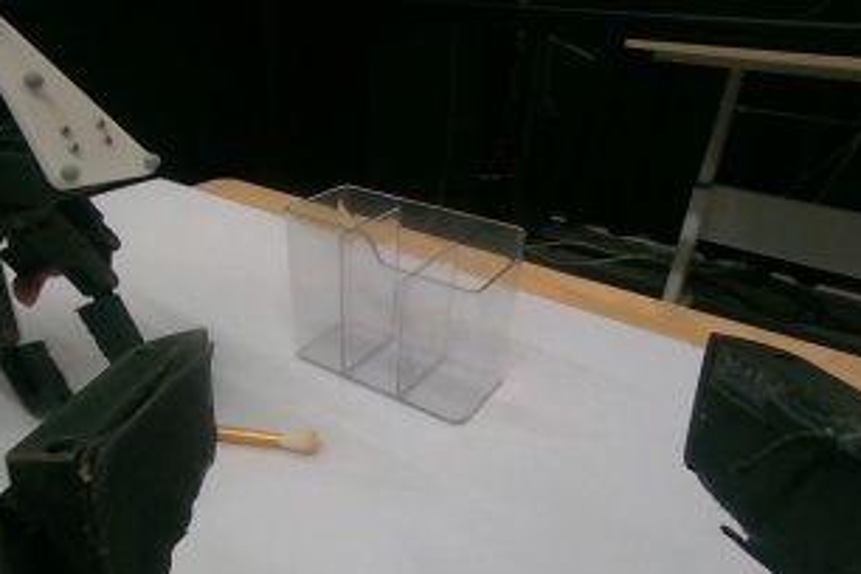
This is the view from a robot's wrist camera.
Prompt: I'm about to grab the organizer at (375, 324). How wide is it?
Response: approx. 132 mm

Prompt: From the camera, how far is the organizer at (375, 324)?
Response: approx. 350 mm

